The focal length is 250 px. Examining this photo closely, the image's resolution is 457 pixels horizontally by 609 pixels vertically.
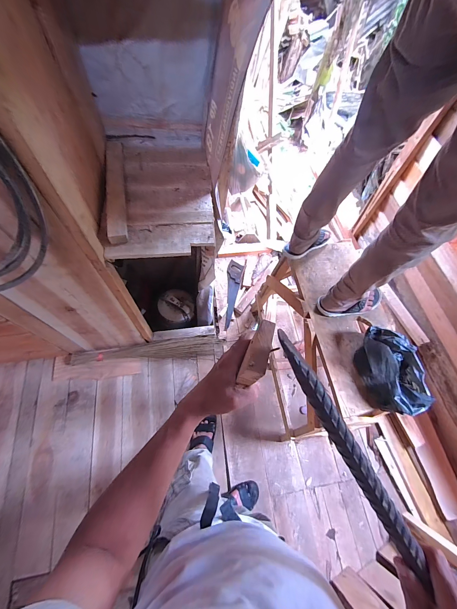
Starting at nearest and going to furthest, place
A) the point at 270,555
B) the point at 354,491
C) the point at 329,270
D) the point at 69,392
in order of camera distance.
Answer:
the point at 270,555 < the point at 329,270 < the point at 354,491 < the point at 69,392

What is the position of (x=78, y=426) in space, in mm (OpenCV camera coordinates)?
(-762, 619, 1276)

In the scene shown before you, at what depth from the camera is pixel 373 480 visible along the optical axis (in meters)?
0.260

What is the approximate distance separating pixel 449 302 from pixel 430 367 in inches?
14.41

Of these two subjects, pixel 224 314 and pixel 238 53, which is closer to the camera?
pixel 238 53

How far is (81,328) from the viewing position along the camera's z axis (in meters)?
1.131

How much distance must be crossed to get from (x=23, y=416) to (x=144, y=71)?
1607 mm

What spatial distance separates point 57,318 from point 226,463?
3.302ft

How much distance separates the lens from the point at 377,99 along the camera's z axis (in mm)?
532

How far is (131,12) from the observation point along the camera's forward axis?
0.677m

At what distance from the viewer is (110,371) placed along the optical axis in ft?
4.559

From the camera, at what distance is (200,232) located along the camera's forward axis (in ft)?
2.784

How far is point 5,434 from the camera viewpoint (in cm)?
125.1

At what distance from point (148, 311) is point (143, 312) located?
0.037 metres

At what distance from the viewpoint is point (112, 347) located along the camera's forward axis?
138.4 centimetres

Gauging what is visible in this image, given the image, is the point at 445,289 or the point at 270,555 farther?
the point at 445,289

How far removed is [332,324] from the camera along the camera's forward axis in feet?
2.925

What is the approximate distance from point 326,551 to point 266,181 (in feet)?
9.125

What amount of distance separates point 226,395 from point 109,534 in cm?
20.7

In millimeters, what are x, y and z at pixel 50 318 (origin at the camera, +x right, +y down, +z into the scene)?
(-724, 58, 1024)

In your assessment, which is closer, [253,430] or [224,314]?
[253,430]

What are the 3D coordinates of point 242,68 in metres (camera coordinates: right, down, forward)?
(0.037, -0.621, 0.661)

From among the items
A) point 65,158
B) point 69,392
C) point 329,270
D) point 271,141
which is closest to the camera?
point 65,158
